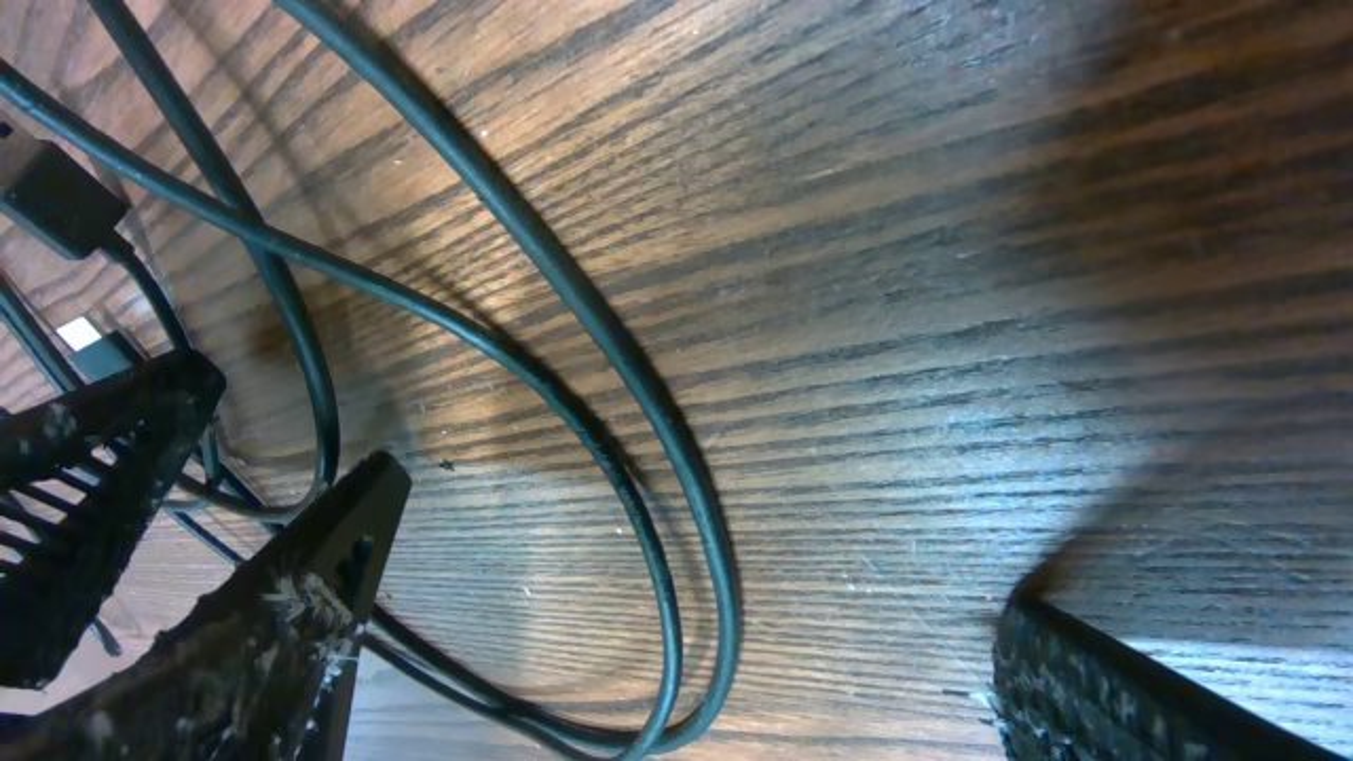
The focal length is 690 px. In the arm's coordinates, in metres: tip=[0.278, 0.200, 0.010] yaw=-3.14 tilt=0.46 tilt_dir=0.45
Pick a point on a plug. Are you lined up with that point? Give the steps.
Plug: at (58, 201)
Spot straight below the gripper: (726, 521)
Offset right in the image ~ -0.135 m
Offset up in the image ~ 0.034 m
Image right, in the arm's axes = (cos(yaw), sin(yaw)) = (cos(-3.14), sin(-3.14)) = (-1.000, -0.002)
Image up, in the arm's axes = (-sin(yaw), cos(yaw)) = (0.002, -1.000)
Move = offset right * image right + offset up * image up = -0.135 * (-1.000, -0.002) + 0.034 * (0.002, -1.000) = (0.135, -0.034) m
New position = tip + move = (0.278, 0.200) + (0.135, -0.034) = (0.413, 0.166) m
Distance to move = sqrt(0.135**2 + (-0.034)**2) = 0.139 m
Lined up (within 0.02 m)? 0.139 >= 0.02, so no
